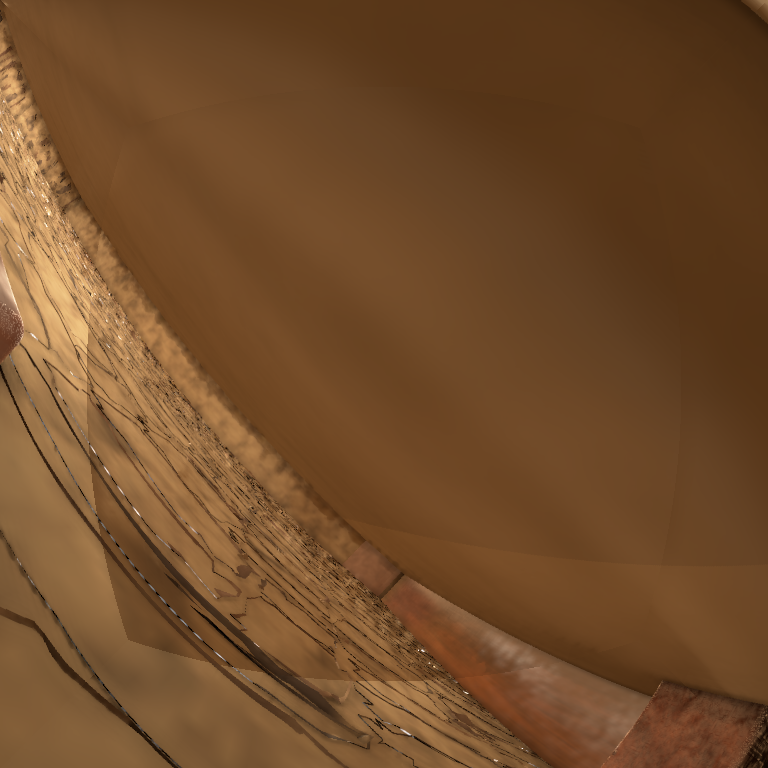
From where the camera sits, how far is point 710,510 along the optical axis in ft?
0.406

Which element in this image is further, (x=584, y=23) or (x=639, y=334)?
(x=639, y=334)

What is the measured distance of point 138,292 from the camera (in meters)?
2.430

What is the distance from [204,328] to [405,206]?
920 millimetres

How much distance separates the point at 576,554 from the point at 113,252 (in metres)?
3.524

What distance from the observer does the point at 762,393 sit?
7.9cm

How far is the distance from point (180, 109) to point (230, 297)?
11.39 inches

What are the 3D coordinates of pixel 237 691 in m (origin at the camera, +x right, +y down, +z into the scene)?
(-0.084, 0.175, 0.154)

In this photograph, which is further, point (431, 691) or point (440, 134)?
point (431, 691)

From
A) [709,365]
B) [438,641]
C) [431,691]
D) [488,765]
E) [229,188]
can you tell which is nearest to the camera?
[709,365]

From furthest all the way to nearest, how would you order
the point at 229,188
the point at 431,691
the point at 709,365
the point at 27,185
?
the point at 27,185
the point at 431,691
the point at 229,188
the point at 709,365

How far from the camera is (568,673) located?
25.37 inches

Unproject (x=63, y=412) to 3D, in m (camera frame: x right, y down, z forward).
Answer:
(-0.272, 0.024, 0.240)

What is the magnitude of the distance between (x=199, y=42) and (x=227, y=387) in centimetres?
175.7

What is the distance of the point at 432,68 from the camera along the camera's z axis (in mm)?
92

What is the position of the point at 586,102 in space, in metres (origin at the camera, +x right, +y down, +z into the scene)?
(0.054, -0.075, 0.071)

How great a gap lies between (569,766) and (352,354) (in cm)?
86.6

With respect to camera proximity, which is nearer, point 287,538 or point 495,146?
point 495,146

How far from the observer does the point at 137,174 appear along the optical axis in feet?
1.429

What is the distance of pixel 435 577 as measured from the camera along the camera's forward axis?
1.072 metres

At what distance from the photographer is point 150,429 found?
0.547m

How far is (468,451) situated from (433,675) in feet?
2.708

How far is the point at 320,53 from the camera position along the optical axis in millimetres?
112
